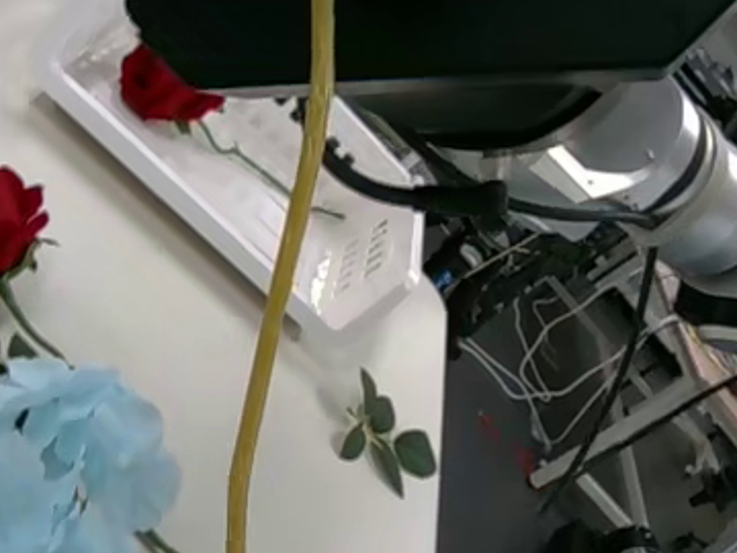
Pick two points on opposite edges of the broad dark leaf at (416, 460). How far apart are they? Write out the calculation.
True size ≈ 4.7 cm
Endpoints: (408, 431), (422, 478)
Apparent size = √((422 - 408)² + (478 - 431)²) = 49 px
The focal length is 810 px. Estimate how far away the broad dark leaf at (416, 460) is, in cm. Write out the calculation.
Depth = focal length · true size / apparent size = 810 · 4.7 / 49 = 77.7 cm
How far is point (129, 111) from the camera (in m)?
0.735
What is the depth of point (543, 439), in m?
3.249
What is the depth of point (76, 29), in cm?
61.9
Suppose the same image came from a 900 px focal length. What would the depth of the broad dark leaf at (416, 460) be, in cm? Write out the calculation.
Depth = focal length · true size / apparent size = 900 · 4.7 / 49 = 86.3 cm
